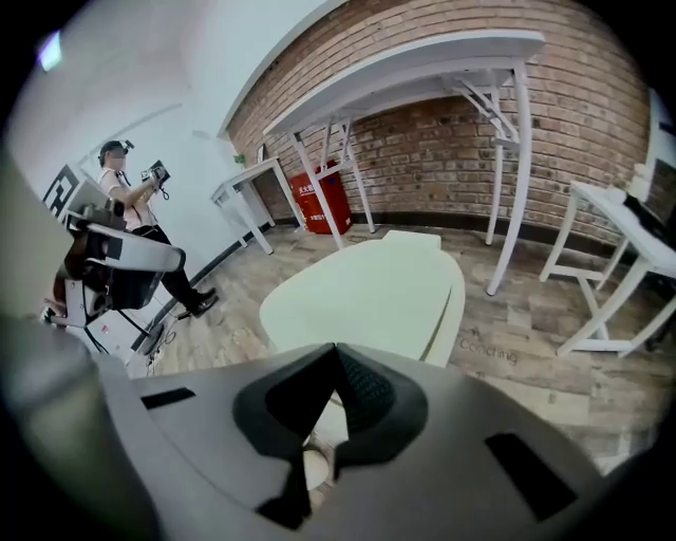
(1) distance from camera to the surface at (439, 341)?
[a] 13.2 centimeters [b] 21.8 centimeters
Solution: [a]
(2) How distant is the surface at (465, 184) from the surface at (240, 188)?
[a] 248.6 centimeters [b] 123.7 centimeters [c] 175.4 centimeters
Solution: [c]
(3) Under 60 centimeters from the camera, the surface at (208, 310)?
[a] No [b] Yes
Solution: [a]
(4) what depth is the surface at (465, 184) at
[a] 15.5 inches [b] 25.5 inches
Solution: [b]
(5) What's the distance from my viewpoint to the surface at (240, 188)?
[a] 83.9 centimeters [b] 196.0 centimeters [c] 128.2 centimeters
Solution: [c]
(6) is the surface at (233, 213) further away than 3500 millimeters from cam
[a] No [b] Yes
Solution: [a]
